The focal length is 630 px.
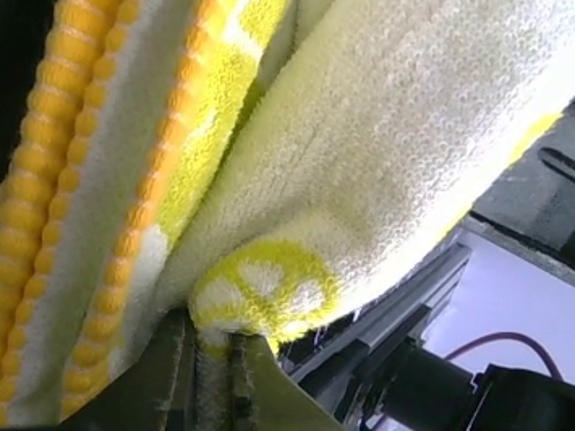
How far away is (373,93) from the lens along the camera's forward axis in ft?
0.392

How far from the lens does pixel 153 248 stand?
0.111 metres

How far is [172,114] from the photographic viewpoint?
0.339 feet

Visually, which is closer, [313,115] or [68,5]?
[68,5]

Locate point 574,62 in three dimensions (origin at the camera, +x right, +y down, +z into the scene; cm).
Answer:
(5.1, -2.7, 12.0)

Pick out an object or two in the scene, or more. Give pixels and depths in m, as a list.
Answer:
- cloth [350,98]: 0.120 m

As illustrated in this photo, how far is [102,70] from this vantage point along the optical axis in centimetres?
9.9

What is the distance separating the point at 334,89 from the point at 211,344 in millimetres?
55

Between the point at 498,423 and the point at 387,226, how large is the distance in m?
0.392

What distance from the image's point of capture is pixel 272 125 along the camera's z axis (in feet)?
0.404

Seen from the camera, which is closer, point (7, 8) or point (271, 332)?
point (7, 8)

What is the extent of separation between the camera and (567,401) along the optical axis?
0.462 m

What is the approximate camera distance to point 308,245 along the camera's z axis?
122 millimetres

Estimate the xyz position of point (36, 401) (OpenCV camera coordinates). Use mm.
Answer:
(-43, 32, 103)

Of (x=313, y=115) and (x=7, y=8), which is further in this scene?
(x=313, y=115)

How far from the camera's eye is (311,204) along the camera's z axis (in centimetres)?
12.5

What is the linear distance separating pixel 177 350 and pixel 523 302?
73.9cm

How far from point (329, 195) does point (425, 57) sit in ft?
0.099
